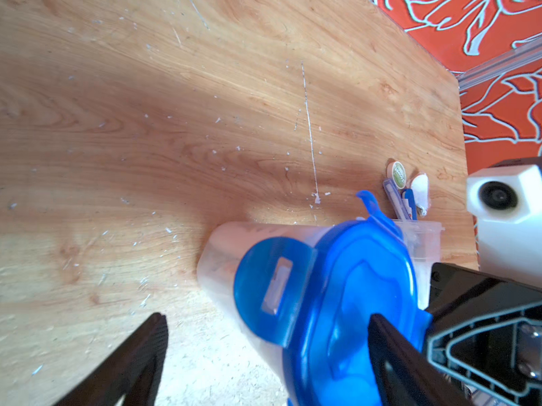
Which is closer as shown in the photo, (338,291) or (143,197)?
(338,291)

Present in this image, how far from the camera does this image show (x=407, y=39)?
1.592 feet

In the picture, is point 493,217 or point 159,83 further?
point 159,83

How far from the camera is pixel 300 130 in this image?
28.9cm

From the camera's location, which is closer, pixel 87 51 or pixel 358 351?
pixel 358 351

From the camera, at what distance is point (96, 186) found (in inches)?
6.73

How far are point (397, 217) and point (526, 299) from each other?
26.4cm

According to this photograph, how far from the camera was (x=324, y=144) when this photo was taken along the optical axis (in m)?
0.311

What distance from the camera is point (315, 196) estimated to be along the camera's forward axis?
29.2 centimetres

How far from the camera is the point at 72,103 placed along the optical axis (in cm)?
16.7

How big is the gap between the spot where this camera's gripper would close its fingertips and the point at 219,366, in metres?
0.150

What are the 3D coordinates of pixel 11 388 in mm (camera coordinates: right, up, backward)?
(-157, -105, -140)

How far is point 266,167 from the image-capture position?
10.08 inches

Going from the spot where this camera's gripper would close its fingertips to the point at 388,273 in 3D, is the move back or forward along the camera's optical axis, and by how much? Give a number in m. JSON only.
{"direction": "forward", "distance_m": 0.019}

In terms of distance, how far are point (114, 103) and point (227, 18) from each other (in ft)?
0.508

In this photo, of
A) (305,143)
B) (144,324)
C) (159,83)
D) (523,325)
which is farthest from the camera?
(305,143)

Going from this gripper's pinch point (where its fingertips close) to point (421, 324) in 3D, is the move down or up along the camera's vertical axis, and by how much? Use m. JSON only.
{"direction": "down", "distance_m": 0.018}

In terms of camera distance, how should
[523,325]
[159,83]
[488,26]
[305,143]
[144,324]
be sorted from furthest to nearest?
[488,26] > [305,143] > [159,83] > [523,325] > [144,324]

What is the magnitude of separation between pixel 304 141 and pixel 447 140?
1.515ft

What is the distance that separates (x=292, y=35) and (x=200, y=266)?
0.294 metres

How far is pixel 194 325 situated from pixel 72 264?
10.2cm

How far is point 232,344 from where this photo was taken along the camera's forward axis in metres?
0.216

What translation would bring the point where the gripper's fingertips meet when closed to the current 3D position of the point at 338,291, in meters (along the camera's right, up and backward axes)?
(0.029, 0.013, -0.001)

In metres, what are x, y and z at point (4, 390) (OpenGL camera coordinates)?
(-0.159, -0.105, -0.139)

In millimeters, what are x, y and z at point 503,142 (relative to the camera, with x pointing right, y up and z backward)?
(623, 151, -607)

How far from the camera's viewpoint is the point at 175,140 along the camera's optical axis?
205 millimetres

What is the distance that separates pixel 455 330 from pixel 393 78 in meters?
0.436
